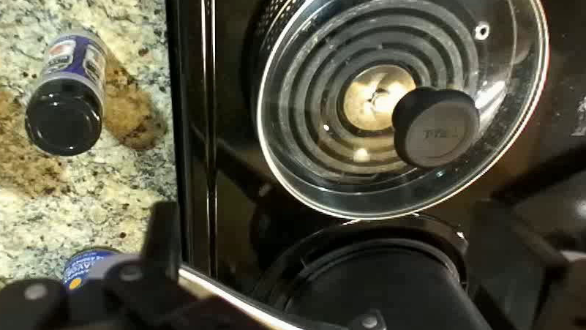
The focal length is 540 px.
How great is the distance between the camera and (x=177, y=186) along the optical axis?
465mm

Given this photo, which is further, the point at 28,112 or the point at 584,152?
the point at 584,152

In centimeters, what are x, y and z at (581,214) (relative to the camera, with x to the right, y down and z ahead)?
(27.0, 4.7, 54.7)

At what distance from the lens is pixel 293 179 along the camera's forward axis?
0.401m

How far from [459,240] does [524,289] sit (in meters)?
0.397

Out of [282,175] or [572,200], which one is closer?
[282,175]

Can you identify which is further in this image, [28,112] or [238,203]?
[238,203]

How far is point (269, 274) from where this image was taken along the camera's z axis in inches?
19.28

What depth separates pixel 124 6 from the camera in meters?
0.385

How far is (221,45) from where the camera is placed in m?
0.360

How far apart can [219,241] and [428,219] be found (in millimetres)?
188

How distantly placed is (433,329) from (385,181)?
4.59 inches

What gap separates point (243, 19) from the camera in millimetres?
354

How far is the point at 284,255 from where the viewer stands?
19.02 inches

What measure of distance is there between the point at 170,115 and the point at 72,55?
11.3 centimetres

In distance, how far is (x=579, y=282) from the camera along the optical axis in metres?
0.120

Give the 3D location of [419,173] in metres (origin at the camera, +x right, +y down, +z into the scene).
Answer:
(0.099, 0.007, 0.443)

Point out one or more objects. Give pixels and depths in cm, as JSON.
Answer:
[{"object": "pot", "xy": [377, 287], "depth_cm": 45.4}, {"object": "black knob", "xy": [437, 129], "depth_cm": 33.1}]
